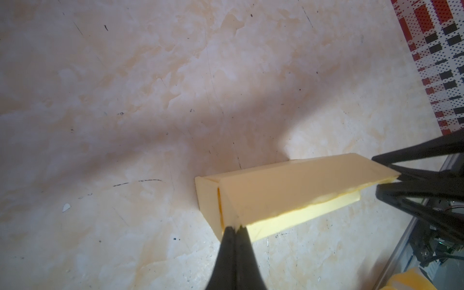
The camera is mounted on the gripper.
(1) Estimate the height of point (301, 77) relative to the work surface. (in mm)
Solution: Point (301, 77) is 0 millimetres above the work surface.
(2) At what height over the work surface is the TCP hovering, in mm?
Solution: The tool tip's height over the work surface is 122 millimetres.
